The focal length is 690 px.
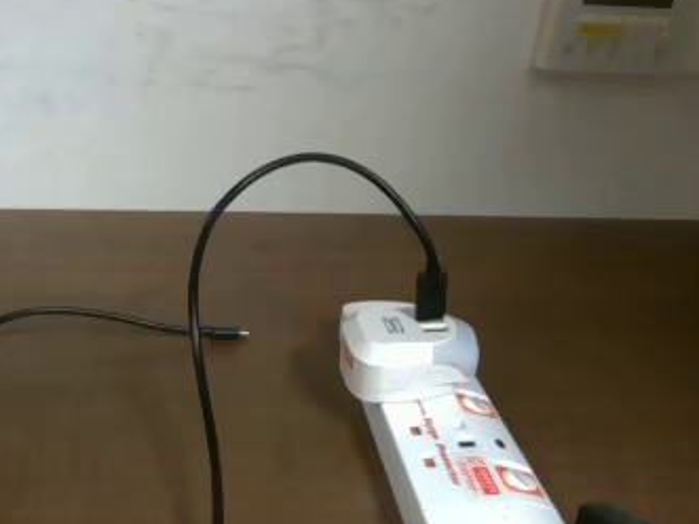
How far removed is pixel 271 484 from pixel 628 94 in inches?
20.35

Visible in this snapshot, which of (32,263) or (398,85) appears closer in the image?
(32,263)

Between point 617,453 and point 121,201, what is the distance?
43.5 cm

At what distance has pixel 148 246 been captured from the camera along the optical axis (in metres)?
0.548

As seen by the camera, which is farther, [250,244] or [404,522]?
[250,244]

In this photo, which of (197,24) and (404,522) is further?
(197,24)

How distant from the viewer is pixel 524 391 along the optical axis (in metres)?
0.440

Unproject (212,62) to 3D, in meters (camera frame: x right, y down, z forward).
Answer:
(-0.115, -0.167, 0.566)

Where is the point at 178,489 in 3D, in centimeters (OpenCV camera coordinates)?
(-8.3, 11.0, 32.2)

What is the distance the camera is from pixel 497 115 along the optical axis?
0.651m

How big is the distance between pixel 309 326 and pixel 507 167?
30.1 cm

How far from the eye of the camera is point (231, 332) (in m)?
0.446

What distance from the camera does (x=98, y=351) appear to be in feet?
1.349

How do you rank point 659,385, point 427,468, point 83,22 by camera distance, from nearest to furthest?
1. point 427,468
2. point 659,385
3. point 83,22

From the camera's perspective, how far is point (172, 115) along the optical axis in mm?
577

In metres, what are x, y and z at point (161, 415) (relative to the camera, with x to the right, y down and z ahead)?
(-0.104, 0.085, 0.367)

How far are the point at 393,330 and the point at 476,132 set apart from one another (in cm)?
33.7

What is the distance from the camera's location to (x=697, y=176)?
0.733 metres

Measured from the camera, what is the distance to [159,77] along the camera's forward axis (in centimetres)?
56.0

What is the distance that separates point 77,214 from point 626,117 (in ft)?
1.684

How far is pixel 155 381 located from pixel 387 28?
1.187 ft

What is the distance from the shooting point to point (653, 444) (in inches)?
16.24

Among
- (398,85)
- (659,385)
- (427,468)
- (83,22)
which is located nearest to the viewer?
(427,468)
